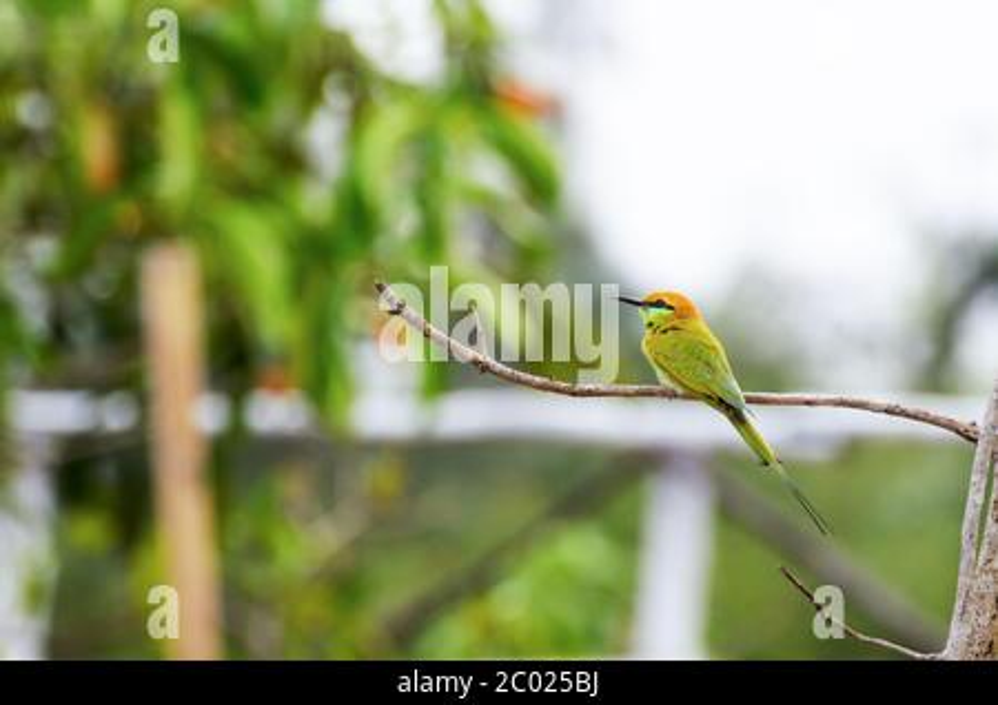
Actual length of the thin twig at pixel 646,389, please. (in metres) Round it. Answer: 0.4
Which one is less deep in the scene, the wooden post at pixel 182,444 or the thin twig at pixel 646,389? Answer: thin twig
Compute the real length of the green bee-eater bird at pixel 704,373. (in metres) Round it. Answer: 0.2
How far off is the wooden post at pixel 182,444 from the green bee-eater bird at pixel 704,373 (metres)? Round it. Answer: 2.4
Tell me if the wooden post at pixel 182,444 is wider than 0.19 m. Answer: No
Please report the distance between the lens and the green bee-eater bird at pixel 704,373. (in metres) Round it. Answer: 1.5
